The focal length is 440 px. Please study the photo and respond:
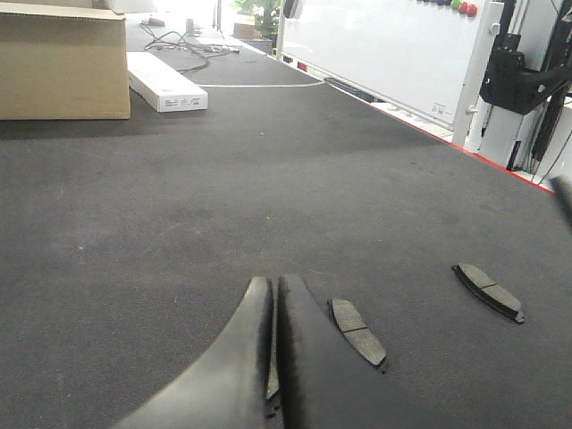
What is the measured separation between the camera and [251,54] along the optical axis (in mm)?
2137

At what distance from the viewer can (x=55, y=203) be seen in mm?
695

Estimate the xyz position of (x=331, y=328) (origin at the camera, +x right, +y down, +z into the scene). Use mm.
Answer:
(12, 29, 95)

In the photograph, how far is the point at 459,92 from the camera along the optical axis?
1168 millimetres

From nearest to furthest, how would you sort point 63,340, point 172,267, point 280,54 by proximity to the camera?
point 63,340 → point 172,267 → point 280,54

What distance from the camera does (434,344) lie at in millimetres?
496

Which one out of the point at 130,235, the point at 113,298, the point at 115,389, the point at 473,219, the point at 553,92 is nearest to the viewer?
the point at 115,389

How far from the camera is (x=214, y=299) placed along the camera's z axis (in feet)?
1.728

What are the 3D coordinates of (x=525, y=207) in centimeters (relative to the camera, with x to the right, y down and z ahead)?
(47.8, 2.3, 84.3)

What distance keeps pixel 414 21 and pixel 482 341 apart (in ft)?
3.488

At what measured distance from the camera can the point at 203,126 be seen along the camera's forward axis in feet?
3.610

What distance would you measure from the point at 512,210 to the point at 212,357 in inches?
34.21

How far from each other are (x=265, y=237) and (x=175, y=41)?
1835mm

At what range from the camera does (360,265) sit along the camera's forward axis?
617 millimetres

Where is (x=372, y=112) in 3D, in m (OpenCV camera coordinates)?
(0.302, -0.258, 1.365)

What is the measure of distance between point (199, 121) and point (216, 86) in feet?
1.341

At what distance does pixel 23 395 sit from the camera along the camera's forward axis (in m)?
0.391

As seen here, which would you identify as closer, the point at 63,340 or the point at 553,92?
the point at 63,340

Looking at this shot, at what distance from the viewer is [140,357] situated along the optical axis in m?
0.440

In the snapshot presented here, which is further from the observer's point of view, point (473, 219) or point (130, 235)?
point (473, 219)

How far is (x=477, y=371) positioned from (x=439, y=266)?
0.188m

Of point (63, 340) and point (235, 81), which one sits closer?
point (63, 340)

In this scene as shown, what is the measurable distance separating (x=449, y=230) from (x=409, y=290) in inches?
8.14
